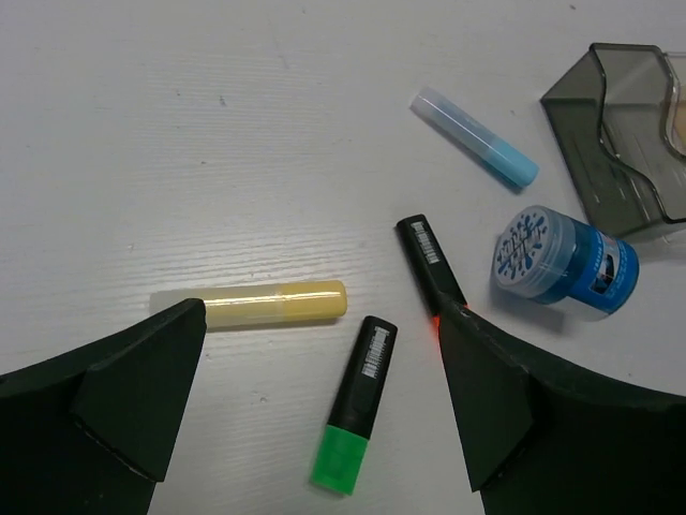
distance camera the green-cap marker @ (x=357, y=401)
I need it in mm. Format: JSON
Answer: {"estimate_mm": 251}
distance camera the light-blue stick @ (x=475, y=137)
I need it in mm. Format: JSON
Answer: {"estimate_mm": 340}
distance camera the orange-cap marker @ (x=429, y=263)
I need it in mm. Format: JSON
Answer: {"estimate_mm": 294}
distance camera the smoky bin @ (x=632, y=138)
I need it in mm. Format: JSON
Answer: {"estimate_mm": 412}
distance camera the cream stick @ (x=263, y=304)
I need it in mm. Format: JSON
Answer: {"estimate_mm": 253}
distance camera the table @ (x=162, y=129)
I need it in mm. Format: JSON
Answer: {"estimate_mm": 287}
